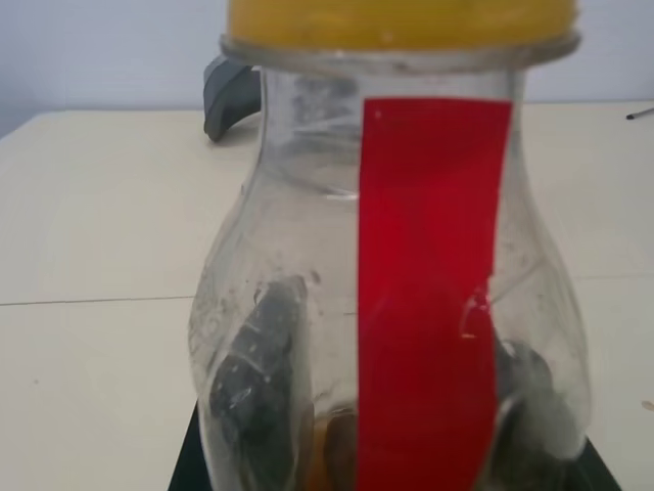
pixel [21, 346] depth value: 21 centimeters
camera depth of pixel [348, 408]: 7 centimeters
pixel [336, 393] or pixel [122, 315] in front: pixel [336, 393]
distance from camera to pixel [405, 394]: 7 centimeters
more distant: pixel [382, 380] or pixel [96, 318]: pixel [96, 318]
estimated 3D distance, pixel [405, 394] to pixel [21, 346]: 22 centimeters
